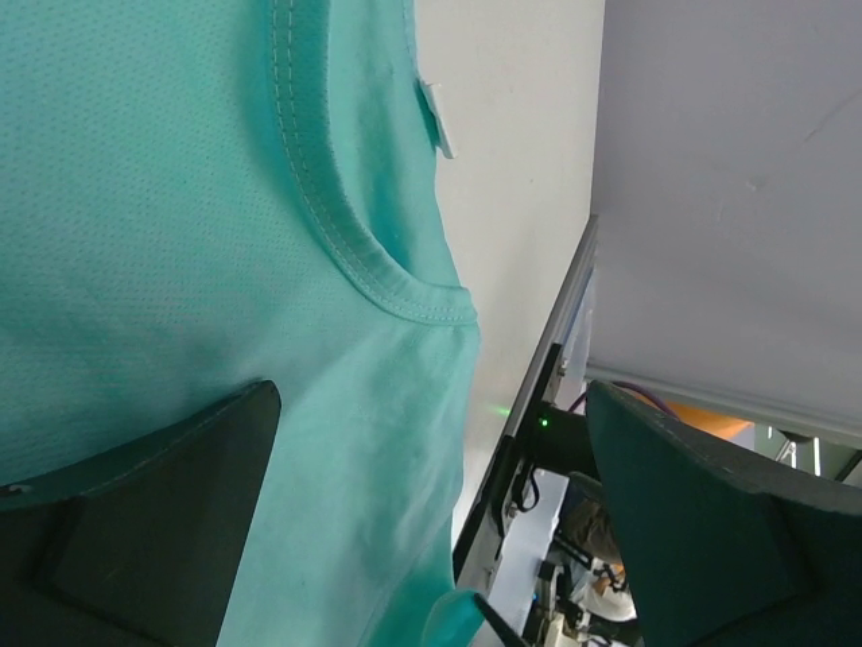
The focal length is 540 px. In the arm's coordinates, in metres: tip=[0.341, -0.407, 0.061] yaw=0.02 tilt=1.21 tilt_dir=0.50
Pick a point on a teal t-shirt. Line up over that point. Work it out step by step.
Teal t-shirt: pixel (220, 219)
Where the gripper would land: (296, 374)
Gap right in the picture ≈ -0.022 m
Gap up in the picture ≈ 0.051 m
Picture right, in the arm's axes = (cos(yaw), sin(yaw)) = (cos(0.02), sin(0.02)) = (1.000, 0.020)
Picture up, in the arm's axes = (-sin(yaw), cos(yaw)) = (-0.020, 1.000)
Move = gap right × picture right + gap up × picture up = -0.022 × (1.000, 0.020) + 0.051 × (-0.020, 1.000) = (-0.023, 0.051) m
Target = tip + move = (0.341, -0.407) + (-0.023, 0.051) = (0.318, -0.356) m
Length of the move = √((-0.023)² + 0.051²) = 0.056 m
Lined up before the move (within 0.02 m)? 0.056 ≥ 0.02, so no
